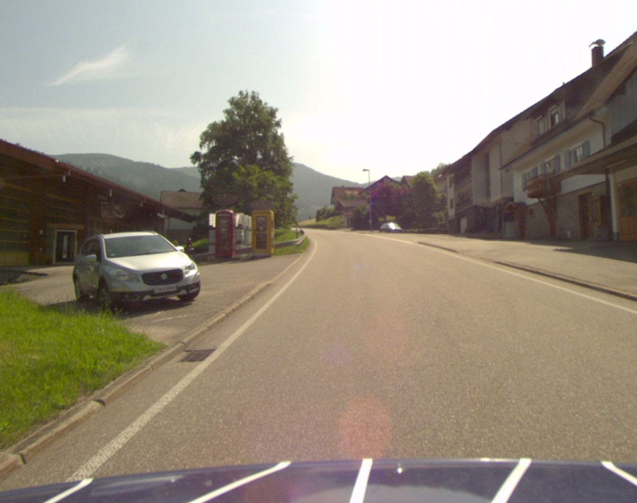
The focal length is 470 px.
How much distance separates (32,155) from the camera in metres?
23.1

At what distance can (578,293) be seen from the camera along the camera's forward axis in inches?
368

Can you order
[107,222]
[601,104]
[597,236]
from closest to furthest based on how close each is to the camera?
[601,104] < [597,236] < [107,222]

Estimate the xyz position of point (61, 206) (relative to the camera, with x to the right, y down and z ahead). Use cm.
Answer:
(-1700, -312, 3348)

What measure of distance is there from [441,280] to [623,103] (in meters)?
14.5

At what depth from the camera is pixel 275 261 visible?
22.0m

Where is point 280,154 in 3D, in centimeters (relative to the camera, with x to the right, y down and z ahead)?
(-441, -1248, 6002)

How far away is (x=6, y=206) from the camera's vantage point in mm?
27415

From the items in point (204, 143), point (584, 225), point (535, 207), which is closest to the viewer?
point (584, 225)

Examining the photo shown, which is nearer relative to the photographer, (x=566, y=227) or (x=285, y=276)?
(x=285, y=276)

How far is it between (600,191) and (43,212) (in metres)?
31.6

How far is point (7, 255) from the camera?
90.9ft

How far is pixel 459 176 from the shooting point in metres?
54.4

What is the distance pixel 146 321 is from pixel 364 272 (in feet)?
26.4

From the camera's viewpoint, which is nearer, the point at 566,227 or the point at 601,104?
the point at 601,104

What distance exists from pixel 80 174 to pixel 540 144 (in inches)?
998

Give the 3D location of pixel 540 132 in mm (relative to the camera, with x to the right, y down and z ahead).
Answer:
(14166, -7540, 27738)

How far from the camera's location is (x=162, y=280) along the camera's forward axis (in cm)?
938

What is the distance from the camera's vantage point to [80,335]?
23.5 ft

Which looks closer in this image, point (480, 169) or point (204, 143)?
point (480, 169)

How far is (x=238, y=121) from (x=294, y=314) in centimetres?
5661

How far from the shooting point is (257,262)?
2264 cm

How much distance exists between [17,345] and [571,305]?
8.97 m
